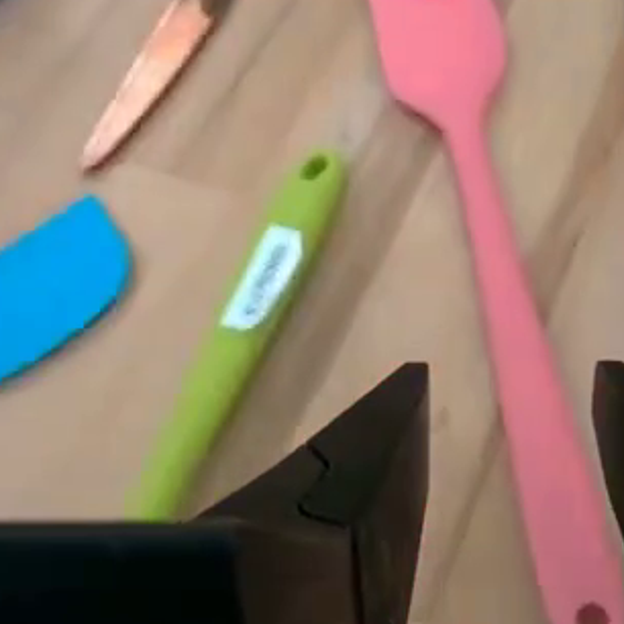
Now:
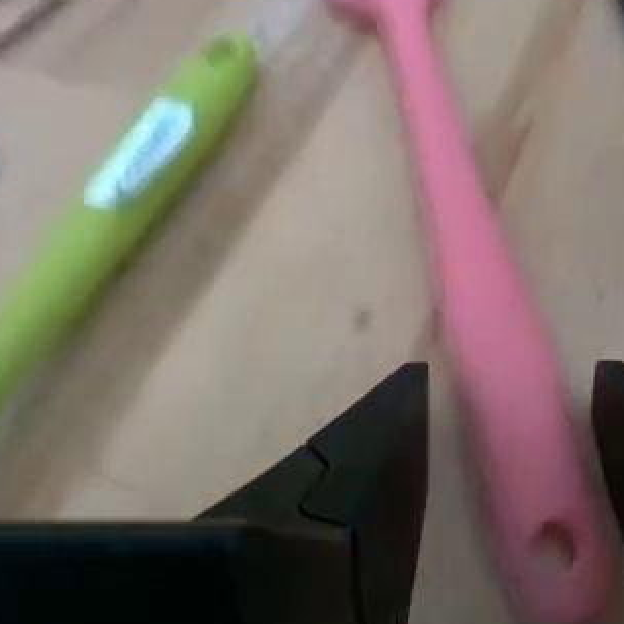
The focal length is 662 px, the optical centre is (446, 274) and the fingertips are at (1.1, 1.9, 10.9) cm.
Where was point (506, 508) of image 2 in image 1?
[555, 598]
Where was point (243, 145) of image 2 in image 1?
[340, 252]
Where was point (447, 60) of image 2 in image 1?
[506, 164]
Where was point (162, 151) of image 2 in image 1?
[278, 279]
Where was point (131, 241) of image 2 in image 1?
[258, 354]
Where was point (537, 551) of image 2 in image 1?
out of view
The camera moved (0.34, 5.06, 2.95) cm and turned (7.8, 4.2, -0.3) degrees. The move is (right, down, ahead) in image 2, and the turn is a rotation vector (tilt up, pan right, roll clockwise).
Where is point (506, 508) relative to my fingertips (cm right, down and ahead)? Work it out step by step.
In image 1: (555, 598)
Lens distortion: small
With the camera's turn undone = (555, 598) rotated by (-7.8, -4.2, 0.3) degrees = (510, 715)
Shift in y = 715 − 508 = 207 px
Pixels from centre = 715 − 274 = 441 px
Depth = (focal length × move down − pixels from centre × move ahead) / shift = (662 × 5.06 − 441 × 2.95) / 207 = (3349.72 − 1300.95) / 207 = 2048.77 / 207 = 9.9 cm
Right of the camera = (x − centre x) × depth / focal length = (506 − 446) × 9.9 / 662 = 0.9 cm
Down from the camera = (y − centre y) × depth / focal length = (508 − 274) × 9.9 / 662 = 3.5 cm
Offset = (right, down, depth) − fingertips = (0.9, 3.5, 9.9) − (1.1, 1.9, 10.9) = (-0.2, 1.6, -1.0) cm
If I closed now, would that point be between the fingertips? maybe
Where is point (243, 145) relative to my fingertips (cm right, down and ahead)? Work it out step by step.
In image 1: (340, 252)
Lens distortion: small
With the camera's turn undone = (340, 252) rotated by (-7.8, -4.2, 0.3) degrees = (289, 342)
Shift in y = 342 − 145 = 197 px
Pixels from centre = 342 − 274 = 68 px
Depth = (focal length × move down − pixels from centre × move ahead) / shift = (662 × 5.06 − 68 × 2.95) / 197 = (3349.72 − 200.6) / 197 = 3149.12 / 197 = 16.0 cm
Right of the camera = (x − centre x) × depth / focal length = (243 − 446) × 16.0 / 662 = -4.9 cm
Down from the camera = (y − centre y) × depth / focal length = (145 − 274) × 16.0 / 662 = -3.1 cm
Offset = (right, down, depth) − fingertips = (-4.9, -3.1, 16.0) − (1.1, 1.9, 10.9) = (-6.0, -5.0, 5.1) cm
If I closed now, would that point be between the fingertips? no
